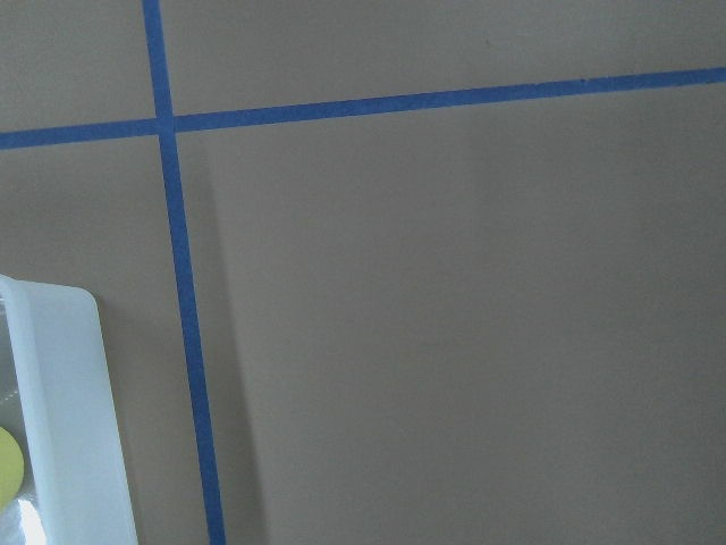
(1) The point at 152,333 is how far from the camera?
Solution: 0.319m
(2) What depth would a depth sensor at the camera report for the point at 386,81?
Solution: 0.329m
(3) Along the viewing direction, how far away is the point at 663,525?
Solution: 0.347m
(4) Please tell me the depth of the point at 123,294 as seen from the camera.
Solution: 0.317m
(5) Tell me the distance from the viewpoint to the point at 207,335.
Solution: 0.322m
